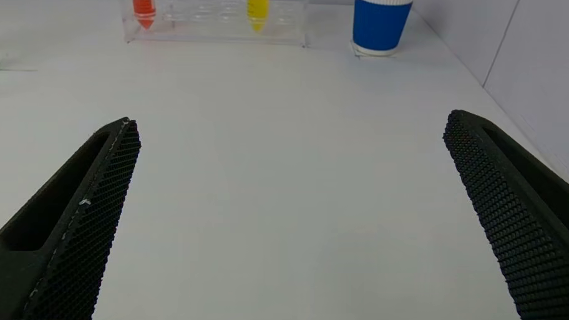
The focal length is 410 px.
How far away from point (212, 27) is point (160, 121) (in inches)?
8.29

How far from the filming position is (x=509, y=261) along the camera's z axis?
0.095 meters

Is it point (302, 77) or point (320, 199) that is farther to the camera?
point (302, 77)

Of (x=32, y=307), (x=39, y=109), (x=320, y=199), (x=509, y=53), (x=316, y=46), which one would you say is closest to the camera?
(x=32, y=307)

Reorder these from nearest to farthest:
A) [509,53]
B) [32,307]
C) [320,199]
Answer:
[32,307], [320,199], [509,53]

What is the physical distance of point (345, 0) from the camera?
26.66 inches

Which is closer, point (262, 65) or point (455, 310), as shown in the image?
point (455, 310)

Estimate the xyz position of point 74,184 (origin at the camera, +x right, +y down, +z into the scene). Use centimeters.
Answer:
(-5.0, 0.6, 9.3)

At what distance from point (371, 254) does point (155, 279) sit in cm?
13.9

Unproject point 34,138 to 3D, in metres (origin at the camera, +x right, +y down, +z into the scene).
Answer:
(-0.221, -0.019, 0.343)

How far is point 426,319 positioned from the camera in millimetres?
241

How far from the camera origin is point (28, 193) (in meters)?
0.293

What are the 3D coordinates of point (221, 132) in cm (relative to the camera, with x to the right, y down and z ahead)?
(-5.8, -2.5, 36.8)

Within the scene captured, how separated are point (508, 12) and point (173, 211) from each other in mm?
384

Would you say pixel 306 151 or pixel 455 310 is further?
pixel 306 151

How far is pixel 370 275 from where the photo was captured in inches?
10.28

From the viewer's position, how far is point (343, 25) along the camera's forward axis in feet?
1.961

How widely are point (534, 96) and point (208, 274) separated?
1.091ft

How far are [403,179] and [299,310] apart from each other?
0.490ft

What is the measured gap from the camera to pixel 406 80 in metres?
0.469

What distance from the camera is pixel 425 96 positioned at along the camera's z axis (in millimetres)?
444

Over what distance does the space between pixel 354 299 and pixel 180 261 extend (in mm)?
109

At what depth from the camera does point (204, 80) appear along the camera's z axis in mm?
441
